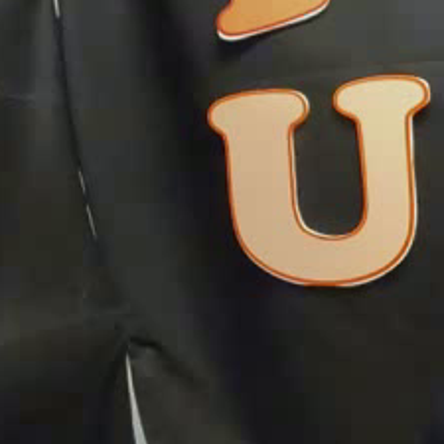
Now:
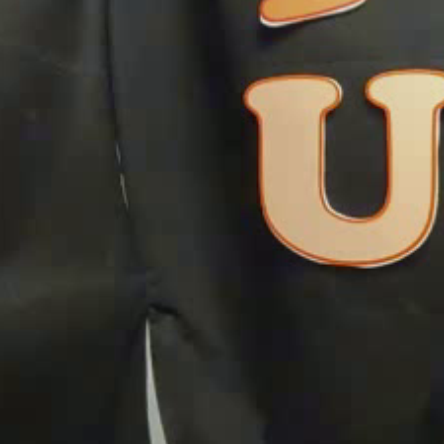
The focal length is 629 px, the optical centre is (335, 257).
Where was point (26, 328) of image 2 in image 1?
[1, 372]
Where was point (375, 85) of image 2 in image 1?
[343, 95]
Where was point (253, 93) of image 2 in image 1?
[217, 111]
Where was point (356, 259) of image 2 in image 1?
[337, 278]
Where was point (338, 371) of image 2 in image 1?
[329, 394]
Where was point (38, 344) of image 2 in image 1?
[15, 387]
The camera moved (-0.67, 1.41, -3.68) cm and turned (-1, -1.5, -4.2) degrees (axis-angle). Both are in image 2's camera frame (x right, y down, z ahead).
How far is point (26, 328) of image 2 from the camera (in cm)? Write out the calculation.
Same point in image 1: (1, 372)
Lens distortion: too large to triangulate
Depth ≈ 72.7 cm
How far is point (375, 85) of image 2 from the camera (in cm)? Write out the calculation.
Same point in image 1: (343, 95)
Lens distortion: too large to triangulate
Depth ≈ 81.9 cm
